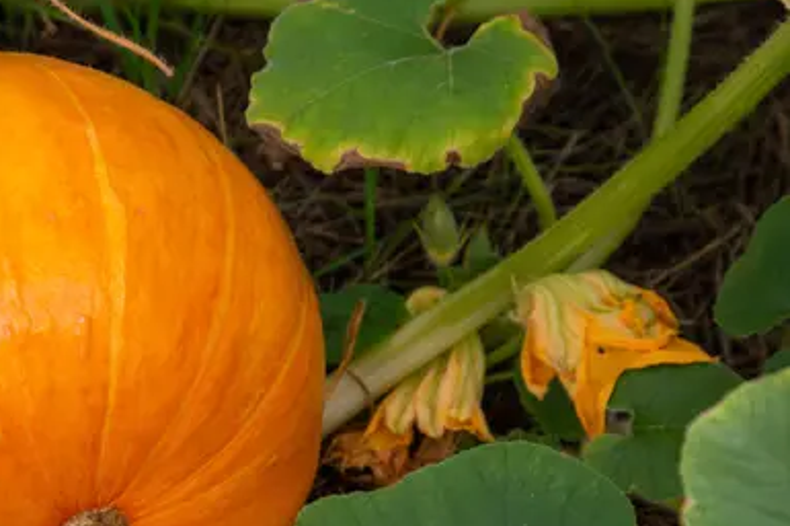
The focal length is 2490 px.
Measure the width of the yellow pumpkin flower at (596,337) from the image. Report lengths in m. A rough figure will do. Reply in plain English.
Somewhere near 0.07 m.
